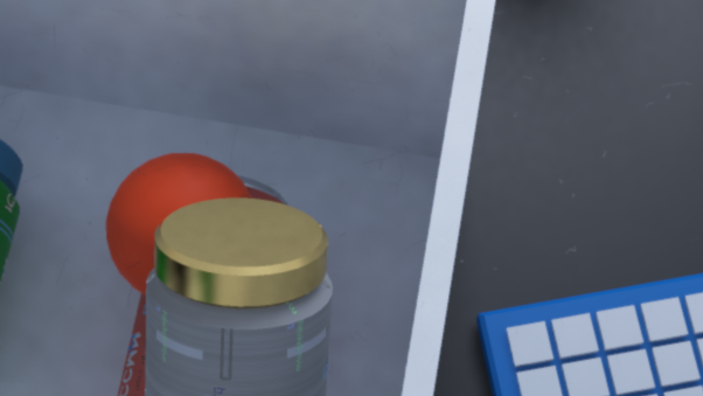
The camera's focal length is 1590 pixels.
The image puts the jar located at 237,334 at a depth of 20.0 inches.
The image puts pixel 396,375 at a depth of 25.9 inches.
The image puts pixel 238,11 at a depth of 23.2 inches.
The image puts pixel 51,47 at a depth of 25.7 inches.
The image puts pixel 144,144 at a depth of 27.3 inches.
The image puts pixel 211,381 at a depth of 20.3 inches.
